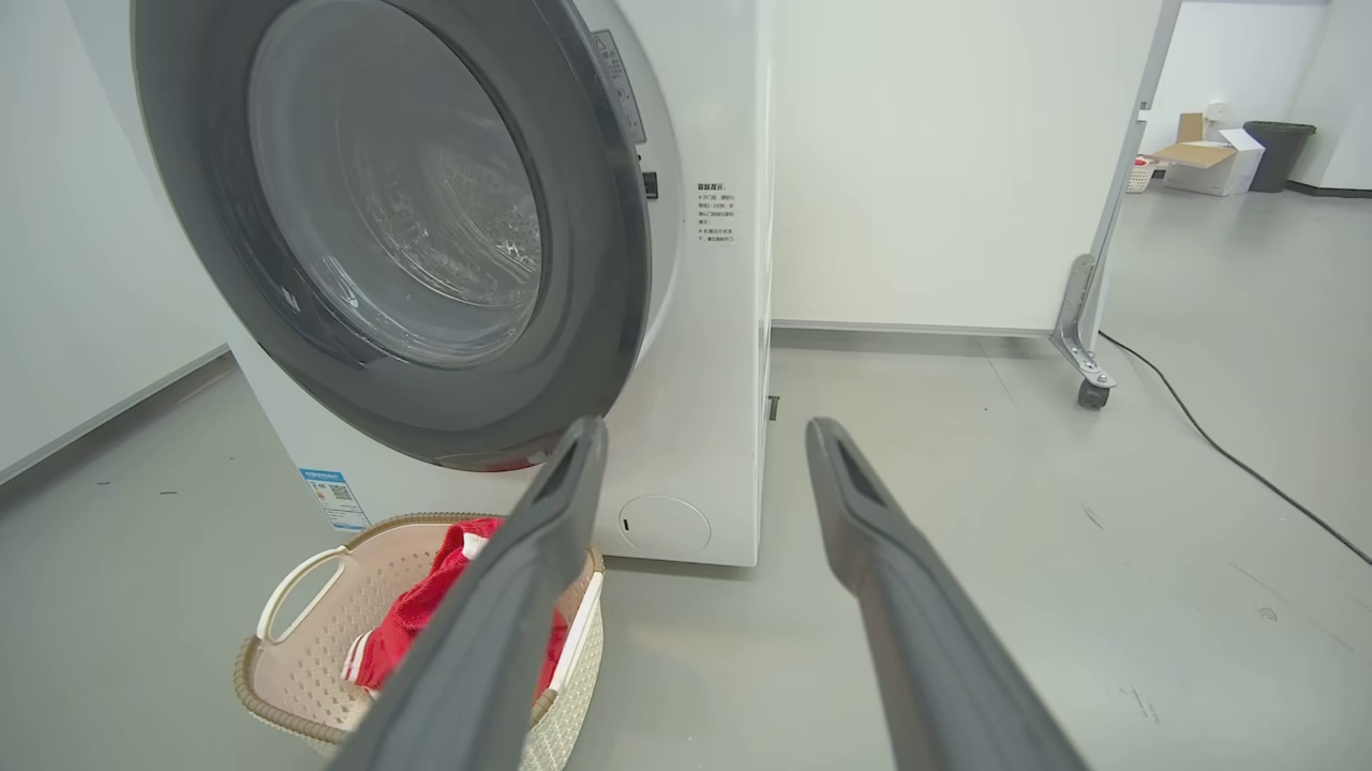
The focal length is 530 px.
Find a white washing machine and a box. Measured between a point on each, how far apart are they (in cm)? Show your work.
White washing machine: at (464, 169), depth ≈ 45.0 cm
Box: at (1212, 167), depth ≈ 214.7 cm
Gap in the image plane ≈ 257.4 cm
Depth gap = 214.7 − 45.0 = 169.7 cm
Straight-line distance = √(gap in the image plane² + depth gap²) = √(257.4² + 169.7²) = 308.3 cm
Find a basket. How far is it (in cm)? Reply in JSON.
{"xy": [293, 689], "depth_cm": 43.4}
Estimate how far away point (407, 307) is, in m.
0.532
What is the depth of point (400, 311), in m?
0.525
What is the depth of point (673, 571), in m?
0.636
